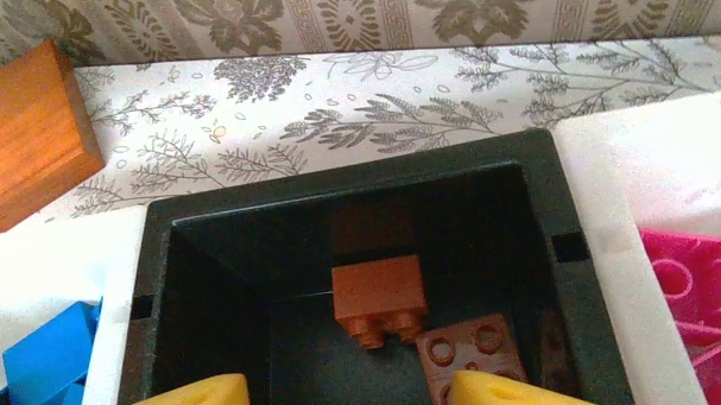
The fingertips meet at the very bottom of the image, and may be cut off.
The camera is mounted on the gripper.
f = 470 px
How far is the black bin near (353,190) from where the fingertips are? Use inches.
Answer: 2.2 inches.
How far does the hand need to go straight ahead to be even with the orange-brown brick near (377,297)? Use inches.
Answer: 2.5 inches.
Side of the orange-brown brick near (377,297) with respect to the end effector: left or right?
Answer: Right, that's it.
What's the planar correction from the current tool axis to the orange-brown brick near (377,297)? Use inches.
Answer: Move 0.4 inches to the right and 0.8 inches down.
